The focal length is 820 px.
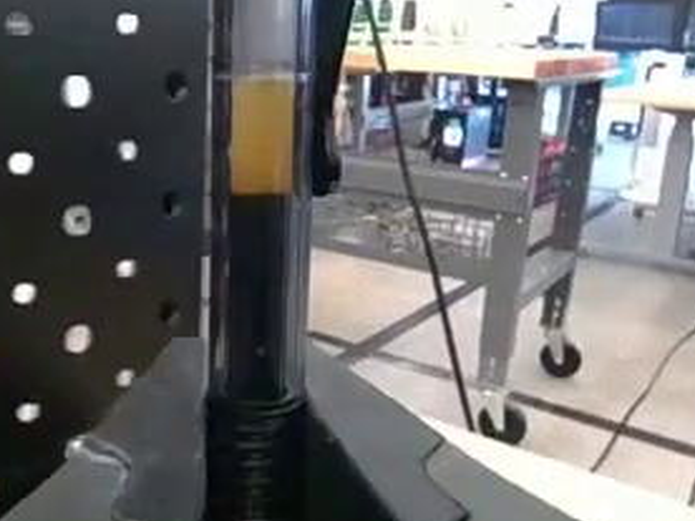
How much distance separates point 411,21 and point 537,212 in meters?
0.660

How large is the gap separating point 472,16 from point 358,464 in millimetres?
2356

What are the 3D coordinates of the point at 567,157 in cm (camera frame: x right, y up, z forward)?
(62.9, 30.6, 256.7)

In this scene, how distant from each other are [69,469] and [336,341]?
2.848m

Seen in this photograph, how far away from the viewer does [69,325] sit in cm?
15.8

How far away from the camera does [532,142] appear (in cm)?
215.1

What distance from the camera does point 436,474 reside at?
7.2 centimetres

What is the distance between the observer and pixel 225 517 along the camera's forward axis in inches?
3.13

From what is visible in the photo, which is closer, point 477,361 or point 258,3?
point 258,3

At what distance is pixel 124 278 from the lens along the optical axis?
0.549ft

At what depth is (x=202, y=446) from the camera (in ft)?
0.241

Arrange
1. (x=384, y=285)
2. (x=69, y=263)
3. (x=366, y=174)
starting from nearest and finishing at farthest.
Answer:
(x=69, y=263) → (x=366, y=174) → (x=384, y=285)

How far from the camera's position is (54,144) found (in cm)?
14.5

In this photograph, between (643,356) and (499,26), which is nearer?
(499,26)

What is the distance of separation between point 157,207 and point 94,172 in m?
0.020

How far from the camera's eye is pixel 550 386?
8.671 feet

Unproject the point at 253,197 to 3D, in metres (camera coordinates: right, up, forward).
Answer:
(-0.009, 0.006, 0.077)

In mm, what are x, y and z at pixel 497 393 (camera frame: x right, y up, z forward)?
(388, -358, 2339)

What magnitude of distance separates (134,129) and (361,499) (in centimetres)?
11.0

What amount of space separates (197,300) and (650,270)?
3.953m

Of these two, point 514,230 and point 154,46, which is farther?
point 514,230

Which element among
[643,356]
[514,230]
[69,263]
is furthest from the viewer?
[643,356]

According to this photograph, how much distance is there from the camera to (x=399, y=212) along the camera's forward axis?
2496 mm
